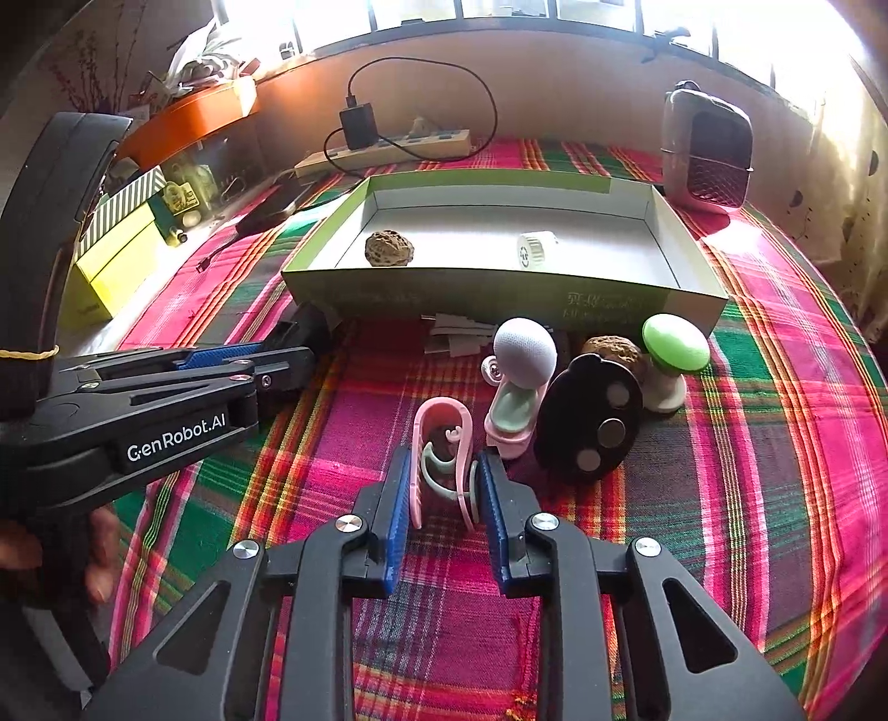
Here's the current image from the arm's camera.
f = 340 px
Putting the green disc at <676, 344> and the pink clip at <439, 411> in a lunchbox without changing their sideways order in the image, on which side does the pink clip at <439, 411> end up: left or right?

left

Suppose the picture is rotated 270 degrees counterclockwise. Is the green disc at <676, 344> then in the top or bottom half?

bottom

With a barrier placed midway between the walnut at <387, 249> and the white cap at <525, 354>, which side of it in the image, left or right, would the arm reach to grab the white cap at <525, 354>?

right

